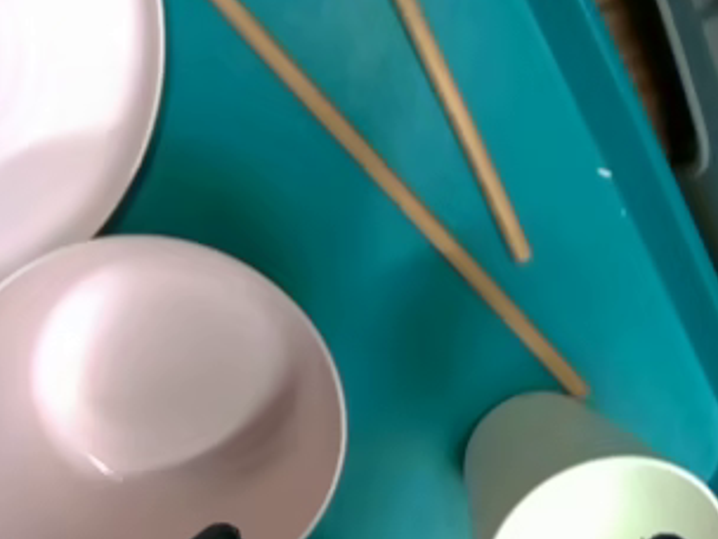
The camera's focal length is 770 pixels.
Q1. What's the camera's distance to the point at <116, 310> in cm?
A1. about 27.1 cm

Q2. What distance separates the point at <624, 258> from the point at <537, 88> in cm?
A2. about 7.2 cm

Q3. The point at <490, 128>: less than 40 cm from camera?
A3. yes

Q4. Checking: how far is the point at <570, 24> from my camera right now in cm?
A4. about 25.8 cm

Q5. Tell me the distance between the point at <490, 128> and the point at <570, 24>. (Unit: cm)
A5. about 4.4 cm

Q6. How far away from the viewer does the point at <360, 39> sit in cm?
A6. about 26.5 cm

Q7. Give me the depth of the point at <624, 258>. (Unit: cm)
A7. about 28.3 cm

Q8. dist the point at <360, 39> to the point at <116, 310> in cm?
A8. about 12.4 cm

